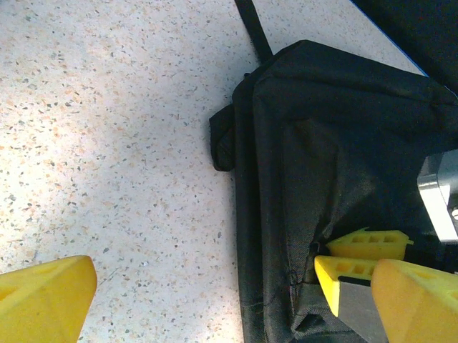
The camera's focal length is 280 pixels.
**Question:** sideways and vertical correction to aim the gripper at the black strap at <247, 18>? Use a full sentence.
**Answer:** Aiming the tool tip at the black strap at <247, 18> without moving forward requires 0.6 inches to the right and 3.3 inches up.

**Question:** hand lined up w/ the bag at <328, 131> to within 2 inches? Answer yes or no.
**Answer:** no

**Question:** If I'm looking through this camera, how far away is the bag at <328, 131>? Use a full sentence.
**Answer:** The bag at <328, 131> lies at roughly 8.9 inches from the camera.

